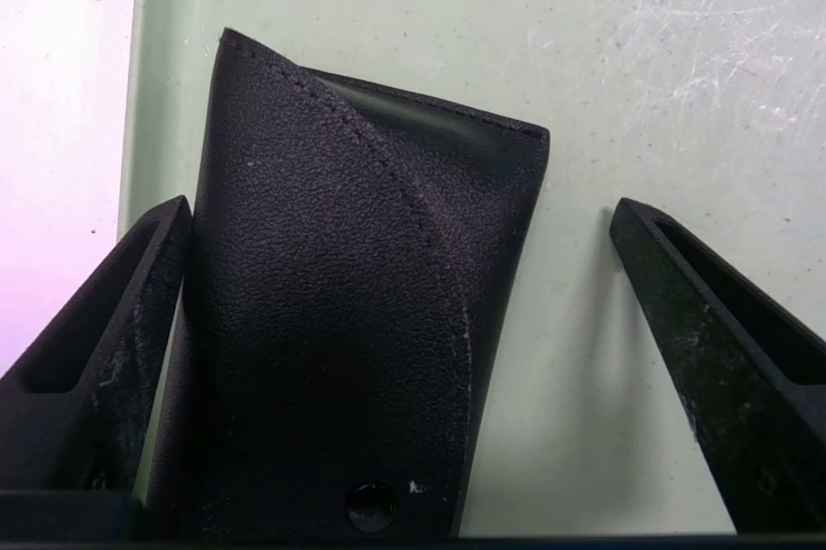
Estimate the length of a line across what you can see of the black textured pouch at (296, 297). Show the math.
Real size ≈ 6.5 cm
Edges: (184, 280), (500, 329)
Size in pixels = √((500 - 184)² + (329 - 280)²) = 320 px
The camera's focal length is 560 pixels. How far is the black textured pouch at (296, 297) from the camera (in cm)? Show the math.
Distance = focal length × real size / size in pixels = 560 × 6.5 / 320 = 11.4 cm
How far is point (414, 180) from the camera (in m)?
0.107
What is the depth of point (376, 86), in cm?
13.7
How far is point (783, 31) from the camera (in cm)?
11.9
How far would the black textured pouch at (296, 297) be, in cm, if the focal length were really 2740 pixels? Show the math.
Distance = focal length × real size / size in pixels = 2740 × 6.5 / 320 = 55.7 cm
